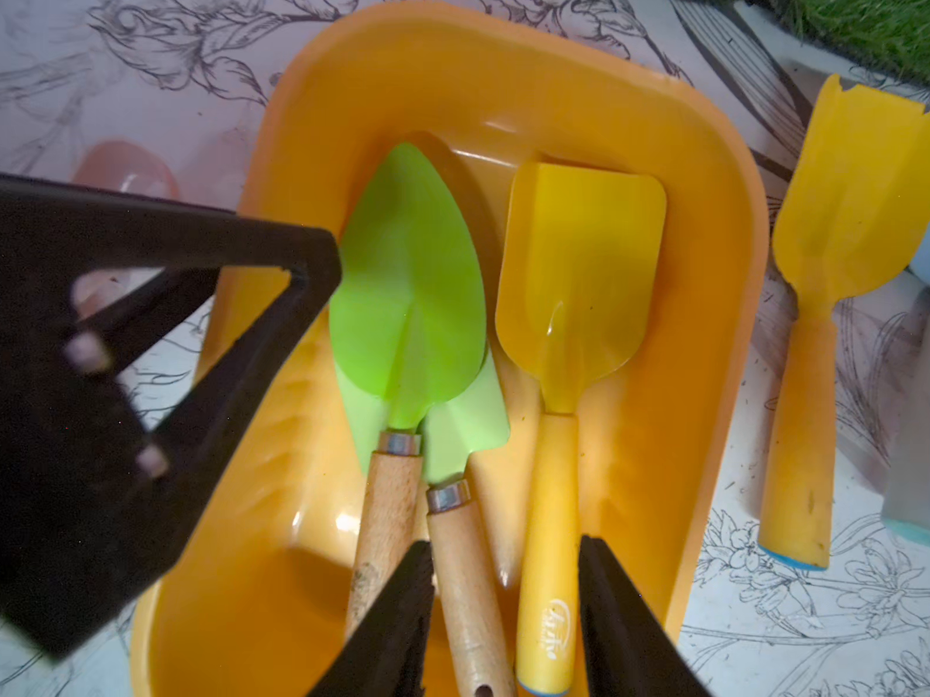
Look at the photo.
Q1. With the gripper not moving, is it right or left that the shallow yellow plastic storage box at (440, 76) must go in the image to align with it? Format: JSON
A1. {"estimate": "right"}

Q2. Toward which side of the frame must the shallow yellow plastic storage box at (440, 76) be moved to get to the shovel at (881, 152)? Say left or right. Format: JSON
A2. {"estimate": "right"}

Q3. To narrow the gap to the shallow yellow plastic storage box at (440, 76), which vertical direction should the gripper move in the picture? Format: JSON
A3. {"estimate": "up"}

